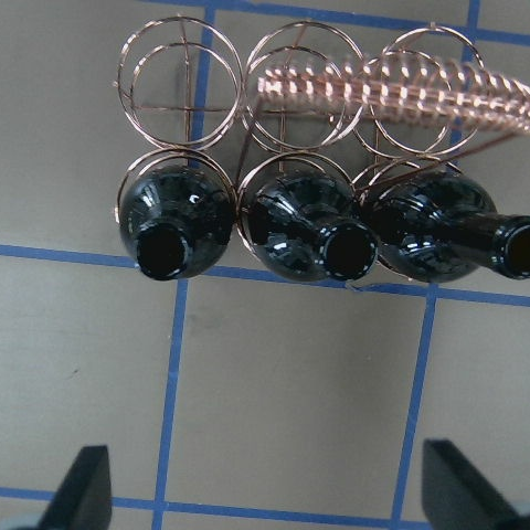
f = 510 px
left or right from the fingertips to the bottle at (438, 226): right
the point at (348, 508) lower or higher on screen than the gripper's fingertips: lower
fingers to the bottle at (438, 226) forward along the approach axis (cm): 14
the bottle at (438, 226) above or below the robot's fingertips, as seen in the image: above
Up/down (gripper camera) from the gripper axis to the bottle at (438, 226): up
